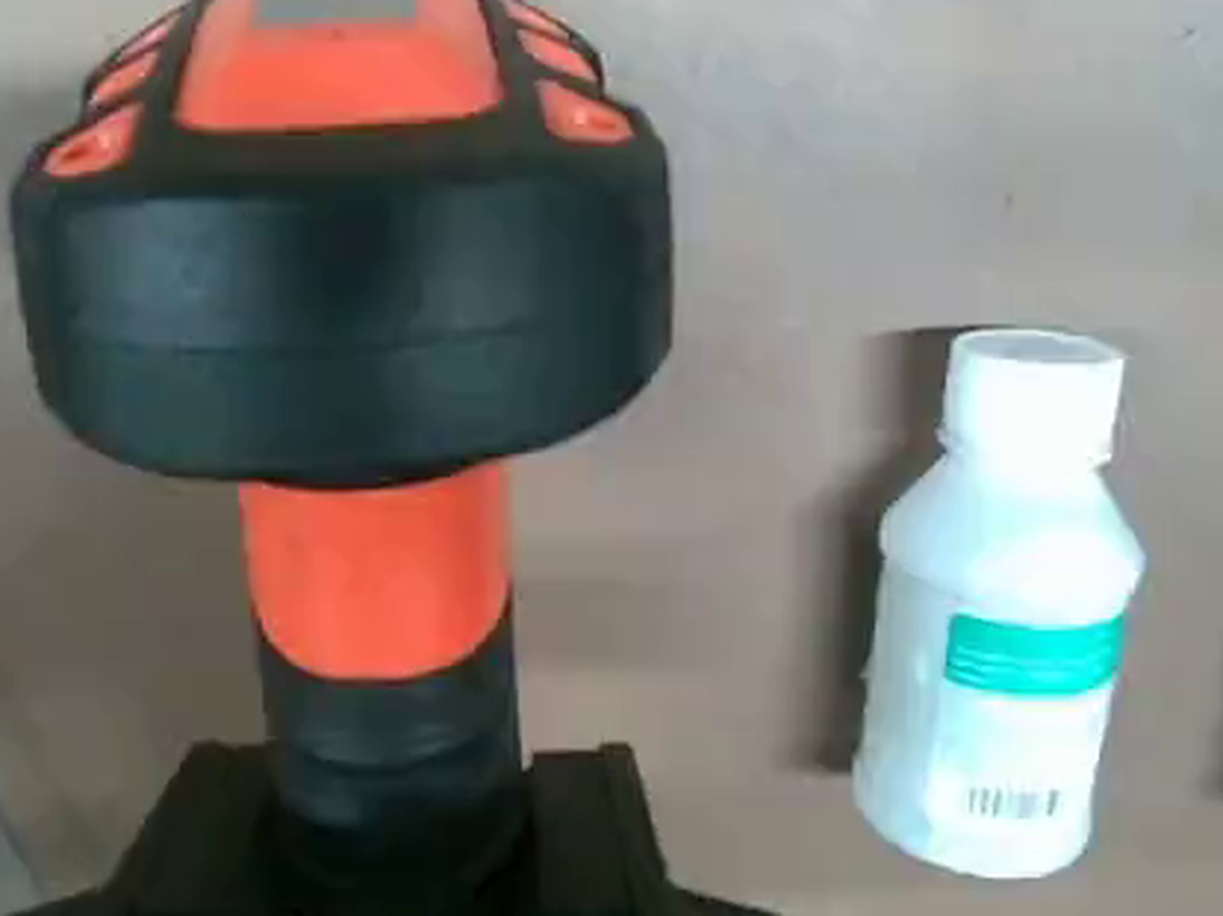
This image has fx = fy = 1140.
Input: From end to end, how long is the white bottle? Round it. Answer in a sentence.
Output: I'd guess 4 inches.
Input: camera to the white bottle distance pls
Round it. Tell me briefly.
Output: Roughly 8 inches.
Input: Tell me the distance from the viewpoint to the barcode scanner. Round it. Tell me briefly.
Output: 3 inches, roughly.
